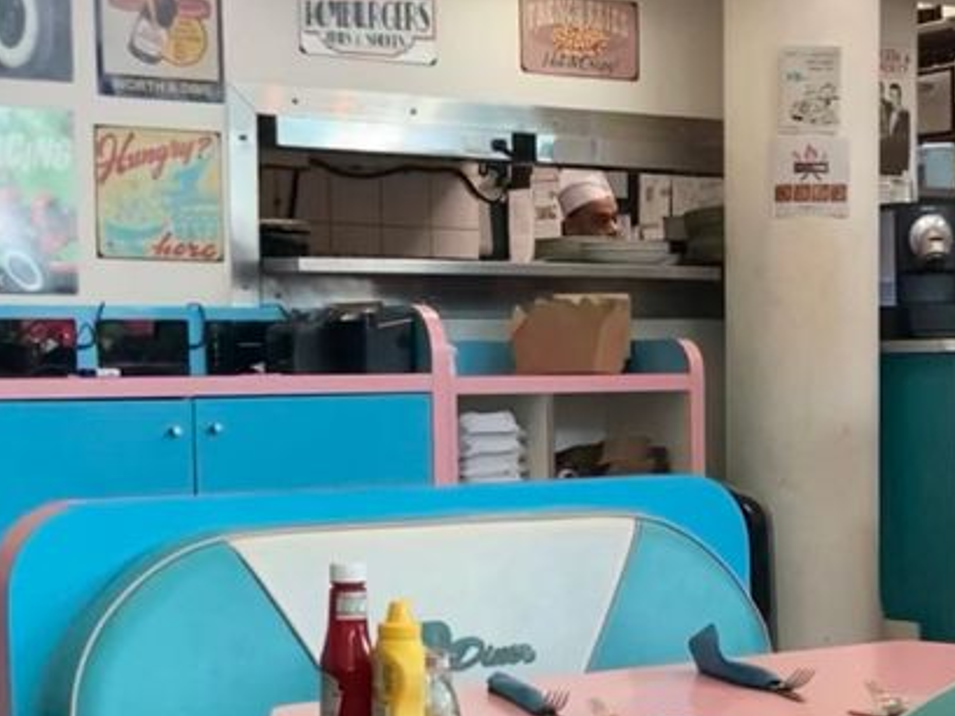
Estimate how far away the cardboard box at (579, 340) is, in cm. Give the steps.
Edges: (510, 335), (631, 335)
Real size ≈ 34.7 cm
Size in the image = 631 − 510 = 121 px
Focal length ≈ 2000 px
Distance from the camera = focal length × real size / size in the image = 2000 × 34.7 / 121 = 573.6 cm
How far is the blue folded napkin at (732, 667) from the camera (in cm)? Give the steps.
Edges: (694, 633), (777, 694)
Real size ≈ 13.8 cm
Size in the image = √((777 − 694)² + (694 − 633)²) = 103 px
Distance from the camera = focal length × real size / size in the image = 2000 × 13.8 / 103 = 268.0 cm
